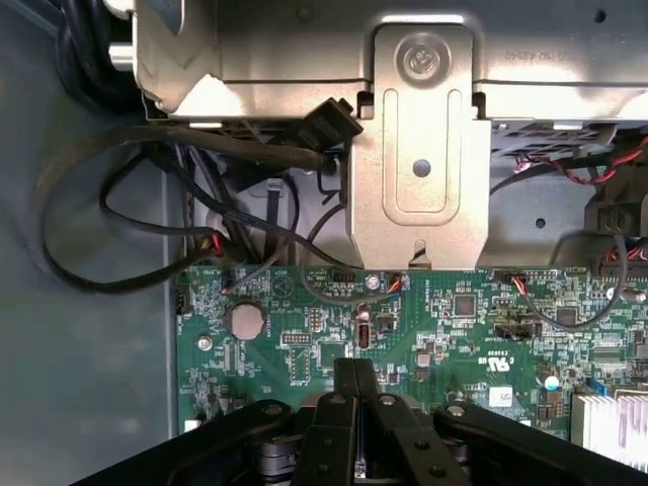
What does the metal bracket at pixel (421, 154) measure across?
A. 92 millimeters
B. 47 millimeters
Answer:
B. 47 millimeters
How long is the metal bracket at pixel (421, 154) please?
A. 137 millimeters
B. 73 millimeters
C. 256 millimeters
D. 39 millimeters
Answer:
B. 73 millimeters
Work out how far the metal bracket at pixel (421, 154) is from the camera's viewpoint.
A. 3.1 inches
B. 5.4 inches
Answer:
B. 5.4 inches
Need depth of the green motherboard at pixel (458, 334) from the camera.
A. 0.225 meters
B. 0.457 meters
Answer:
A. 0.225 meters
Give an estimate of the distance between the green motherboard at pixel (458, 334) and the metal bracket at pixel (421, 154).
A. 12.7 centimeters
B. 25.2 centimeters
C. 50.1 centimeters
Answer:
A. 12.7 centimeters
